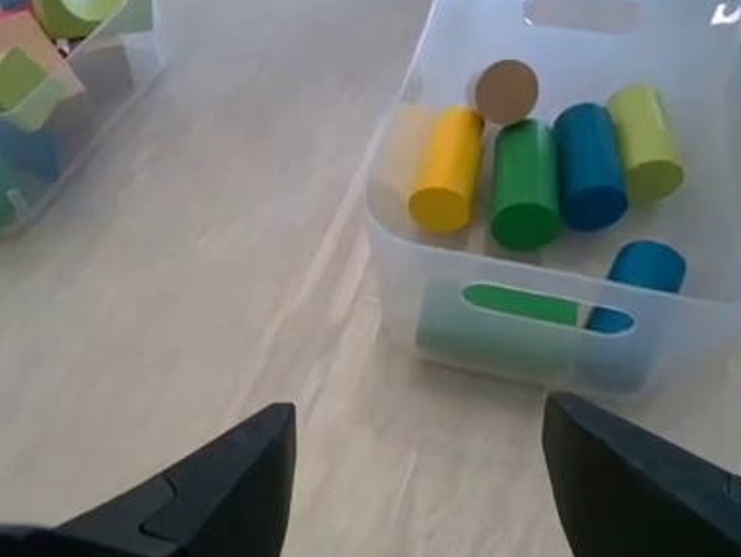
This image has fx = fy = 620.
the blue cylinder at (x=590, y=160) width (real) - 2.7 cm
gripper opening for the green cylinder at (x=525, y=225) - 2.8 cm
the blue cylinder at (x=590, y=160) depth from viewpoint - 28.7 cm
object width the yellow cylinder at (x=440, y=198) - 2.6 cm
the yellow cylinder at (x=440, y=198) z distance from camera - 28.8 cm
